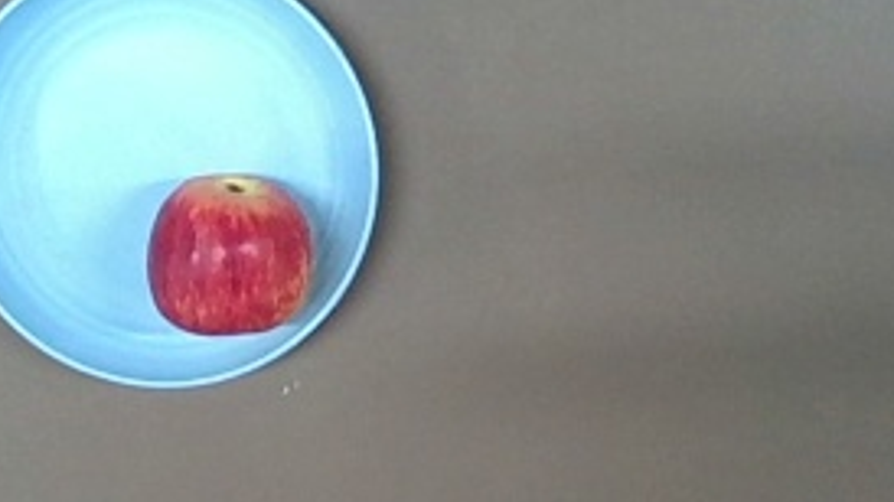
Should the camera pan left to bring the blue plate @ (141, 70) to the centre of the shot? Yes
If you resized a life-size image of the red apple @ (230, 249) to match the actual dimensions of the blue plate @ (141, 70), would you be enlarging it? Yes
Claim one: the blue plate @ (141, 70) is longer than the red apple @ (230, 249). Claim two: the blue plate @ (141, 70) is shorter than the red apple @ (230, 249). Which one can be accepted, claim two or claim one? Claim one
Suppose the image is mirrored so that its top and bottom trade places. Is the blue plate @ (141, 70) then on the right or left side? Left
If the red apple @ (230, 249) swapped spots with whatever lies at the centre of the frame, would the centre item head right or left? Left
